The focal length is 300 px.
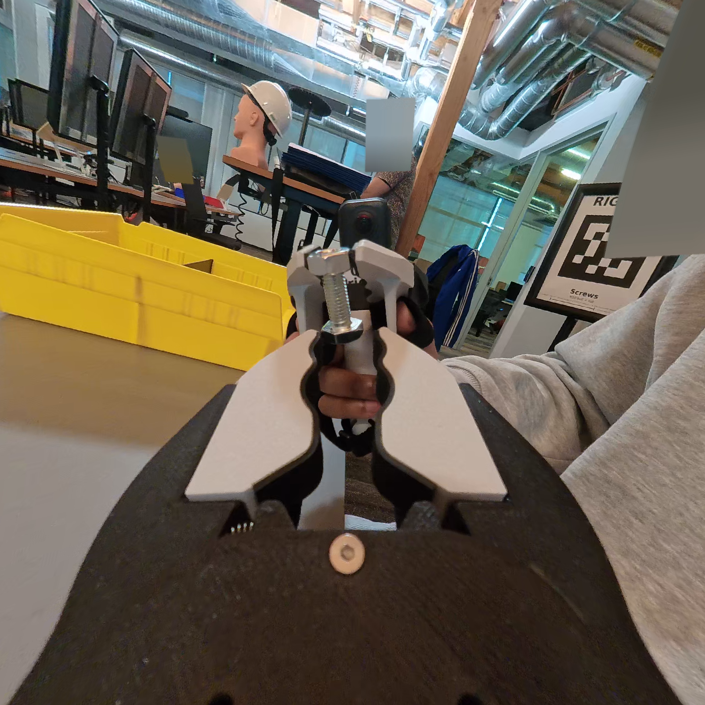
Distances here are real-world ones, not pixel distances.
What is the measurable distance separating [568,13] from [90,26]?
2.561 metres

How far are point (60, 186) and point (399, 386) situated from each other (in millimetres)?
2812

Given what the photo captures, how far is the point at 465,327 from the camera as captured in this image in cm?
415.7

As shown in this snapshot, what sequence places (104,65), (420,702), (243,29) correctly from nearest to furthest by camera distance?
(420,702), (104,65), (243,29)

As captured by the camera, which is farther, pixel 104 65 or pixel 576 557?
pixel 104 65

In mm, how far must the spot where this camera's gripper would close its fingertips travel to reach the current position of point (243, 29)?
5525

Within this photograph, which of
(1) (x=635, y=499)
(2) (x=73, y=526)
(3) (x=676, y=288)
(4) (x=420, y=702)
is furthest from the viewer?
(3) (x=676, y=288)

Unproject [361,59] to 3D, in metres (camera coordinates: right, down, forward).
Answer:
(0.108, -3.530, 3.561)

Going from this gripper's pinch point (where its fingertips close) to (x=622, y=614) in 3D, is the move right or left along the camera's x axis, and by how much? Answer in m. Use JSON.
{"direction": "right", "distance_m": 0.044}

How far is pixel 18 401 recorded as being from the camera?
21.3 cm

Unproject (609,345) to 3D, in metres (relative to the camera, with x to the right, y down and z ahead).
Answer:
(0.261, -0.007, 0.300)

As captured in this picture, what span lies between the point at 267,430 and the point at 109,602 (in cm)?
4.0

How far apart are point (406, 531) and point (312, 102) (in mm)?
3493

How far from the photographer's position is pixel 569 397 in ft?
1.002

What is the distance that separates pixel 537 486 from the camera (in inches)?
2.54

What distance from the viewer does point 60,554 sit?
0.141 meters

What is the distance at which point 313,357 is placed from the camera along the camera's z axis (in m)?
0.106

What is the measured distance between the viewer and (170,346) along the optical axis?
324mm

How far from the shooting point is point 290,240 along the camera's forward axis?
1.628m

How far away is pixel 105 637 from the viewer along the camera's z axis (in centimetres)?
4.1

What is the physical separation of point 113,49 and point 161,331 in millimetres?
1130

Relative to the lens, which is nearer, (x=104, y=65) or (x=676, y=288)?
(x=676, y=288)

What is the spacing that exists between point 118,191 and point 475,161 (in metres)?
4.847

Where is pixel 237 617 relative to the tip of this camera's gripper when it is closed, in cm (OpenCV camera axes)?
(-1.5, 4.8, -10.1)

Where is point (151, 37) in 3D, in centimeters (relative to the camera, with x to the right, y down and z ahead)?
(-326.6, -512.5, 481.4)

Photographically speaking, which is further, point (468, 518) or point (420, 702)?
point (468, 518)

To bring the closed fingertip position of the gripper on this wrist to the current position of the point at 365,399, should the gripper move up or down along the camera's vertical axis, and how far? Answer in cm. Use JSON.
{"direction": "down", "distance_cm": 4.2}
